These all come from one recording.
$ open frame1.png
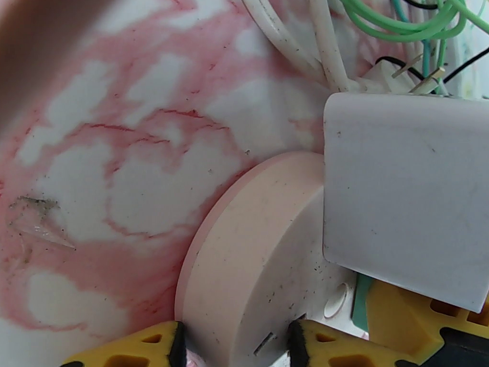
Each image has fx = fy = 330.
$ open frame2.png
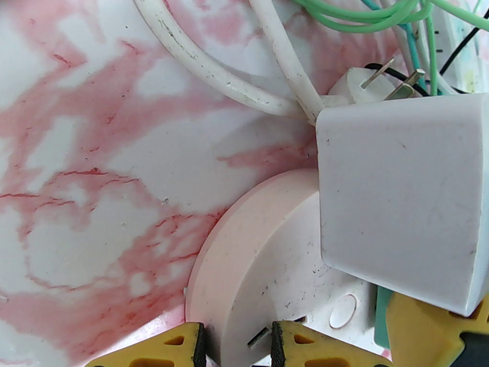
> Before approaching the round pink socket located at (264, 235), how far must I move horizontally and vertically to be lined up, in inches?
The offset is 0.5in to the right and 1.0in up.
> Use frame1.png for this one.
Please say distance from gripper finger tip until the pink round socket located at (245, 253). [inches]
The gap is 1.1in.
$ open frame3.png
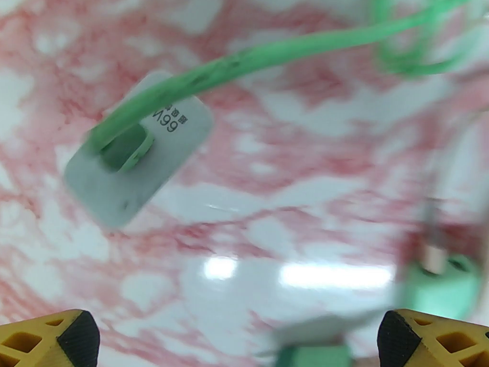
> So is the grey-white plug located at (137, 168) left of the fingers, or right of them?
Looks like left.
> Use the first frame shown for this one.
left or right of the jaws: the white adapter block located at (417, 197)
Easy: right.
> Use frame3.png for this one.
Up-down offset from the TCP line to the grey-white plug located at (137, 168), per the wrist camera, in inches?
The grey-white plug located at (137, 168) is 1.6in up.
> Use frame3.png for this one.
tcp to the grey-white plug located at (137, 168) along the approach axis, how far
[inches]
1.0in ahead.
